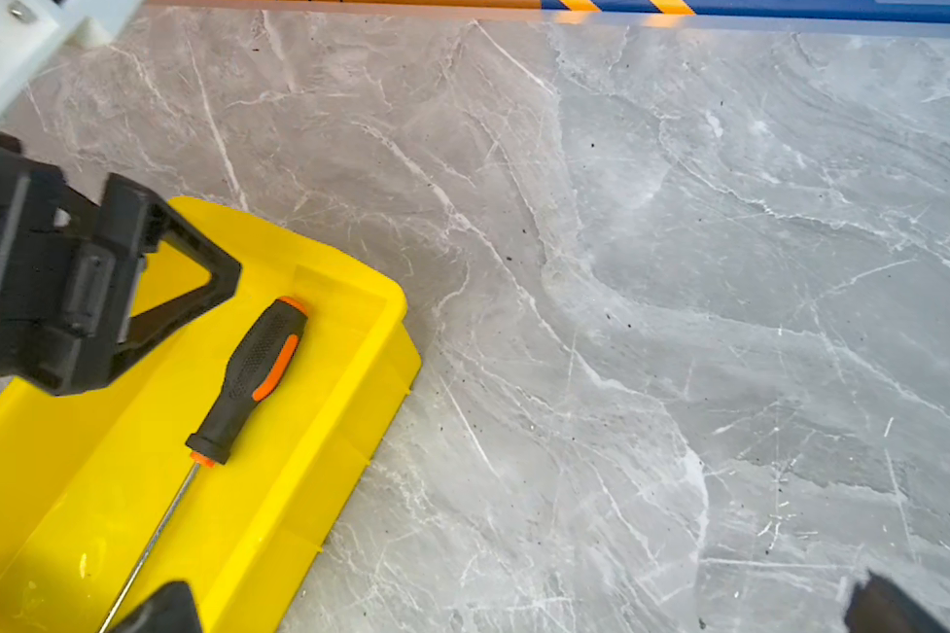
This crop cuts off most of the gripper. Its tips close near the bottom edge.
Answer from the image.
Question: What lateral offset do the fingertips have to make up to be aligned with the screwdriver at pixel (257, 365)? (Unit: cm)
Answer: 15.3cm left

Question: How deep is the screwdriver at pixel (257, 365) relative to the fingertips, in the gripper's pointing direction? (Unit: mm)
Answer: 251mm

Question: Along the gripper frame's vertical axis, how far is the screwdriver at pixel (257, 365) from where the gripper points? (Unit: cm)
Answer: 14.7cm down

